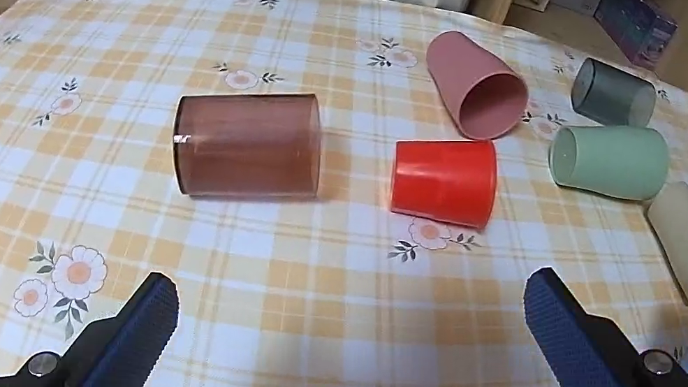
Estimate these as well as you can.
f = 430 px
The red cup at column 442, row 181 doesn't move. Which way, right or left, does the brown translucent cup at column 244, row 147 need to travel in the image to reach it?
right
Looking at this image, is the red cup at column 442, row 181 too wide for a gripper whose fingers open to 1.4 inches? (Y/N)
Y
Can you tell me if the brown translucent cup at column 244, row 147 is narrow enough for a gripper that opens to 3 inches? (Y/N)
N
